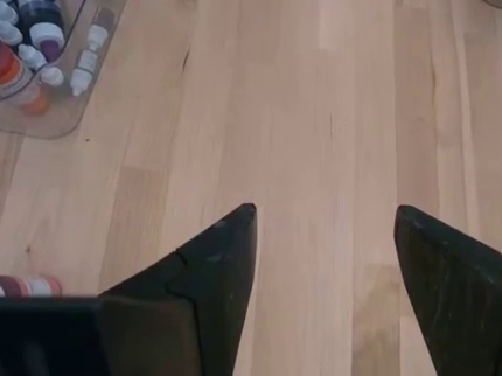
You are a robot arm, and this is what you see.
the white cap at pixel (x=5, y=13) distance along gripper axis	28.2 cm.
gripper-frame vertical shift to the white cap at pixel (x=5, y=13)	Up 6.4 cm.
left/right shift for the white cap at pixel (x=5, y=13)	Left 27.8 cm.
